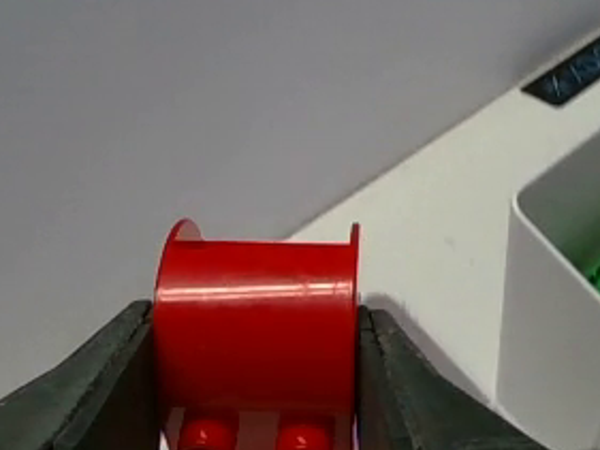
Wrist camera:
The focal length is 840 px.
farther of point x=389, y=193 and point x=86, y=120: point x=389, y=193
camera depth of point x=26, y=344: 39 centimetres
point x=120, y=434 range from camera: 11 centimetres
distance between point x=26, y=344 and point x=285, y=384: 29 centimetres
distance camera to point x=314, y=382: 13 centimetres
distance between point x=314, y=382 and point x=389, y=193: 38 centimetres
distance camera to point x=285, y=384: 13 centimetres
